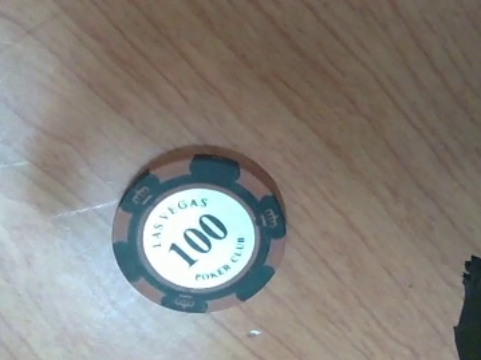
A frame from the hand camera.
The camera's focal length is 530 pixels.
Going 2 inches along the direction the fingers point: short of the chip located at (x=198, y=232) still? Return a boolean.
False
